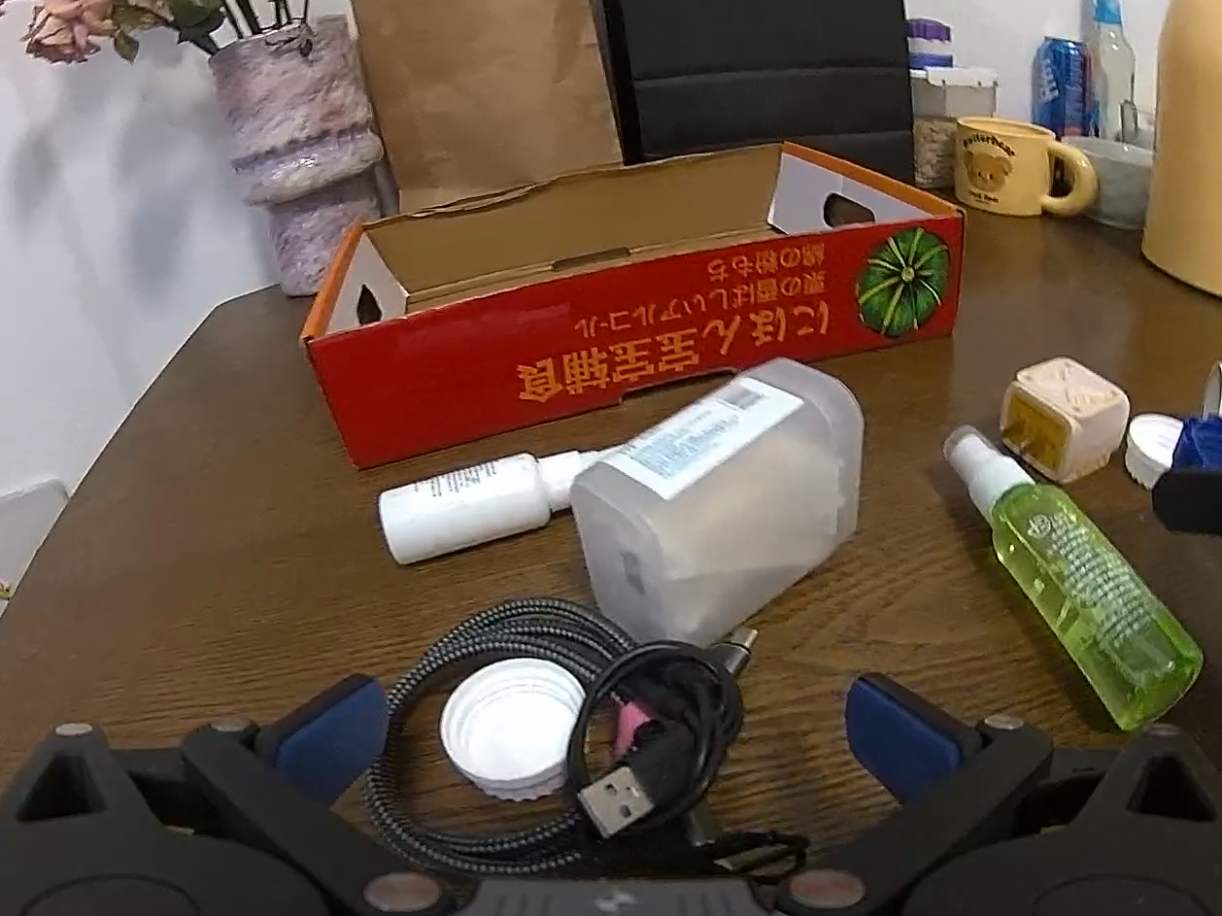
> In a depth image where larger numbers mean farther from the camera, which would have the larger value, the vase near 289,87 or the white bottle near 494,499?
the vase
> Which fits the blank to make this true, closer to or farther from: 'the white bottle near 494,499 is ___ the camera than the vase near 289,87'?
closer to
> If a pointer landed on the vase near 289,87 when it was meant for the green spray bottle near 1132,649, which direction would correct it, right or left?
right
> Does the vase near 289,87 come before or after the image centre in a right-to-left scan?
after
> A scanner reads this picture one horizontal line at a time, beginning with the top line. Which of the white bottle near 494,499 or the green spray bottle near 1132,649 does it reach first?
the white bottle
